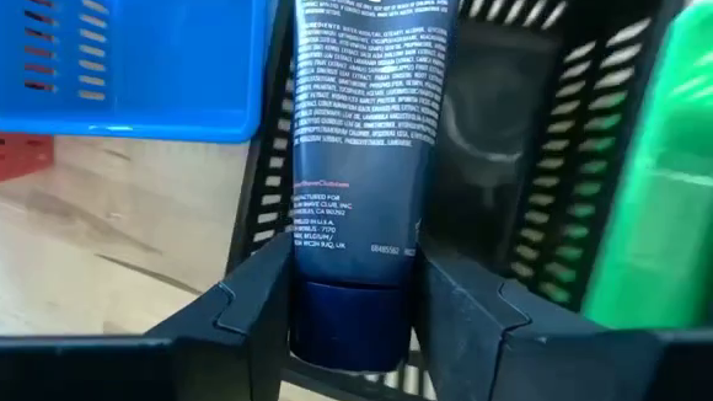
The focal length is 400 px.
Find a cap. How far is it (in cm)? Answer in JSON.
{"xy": [350, 321], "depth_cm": 8.9}
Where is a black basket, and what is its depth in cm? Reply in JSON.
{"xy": [578, 17], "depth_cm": 13.8}
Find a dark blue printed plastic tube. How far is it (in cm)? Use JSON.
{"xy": [375, 14], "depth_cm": 8.5}
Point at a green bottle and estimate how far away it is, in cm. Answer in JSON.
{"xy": [652, 285], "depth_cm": 15.7}
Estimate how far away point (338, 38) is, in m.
0.086
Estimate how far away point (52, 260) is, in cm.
22.3
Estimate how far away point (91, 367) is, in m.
0.034
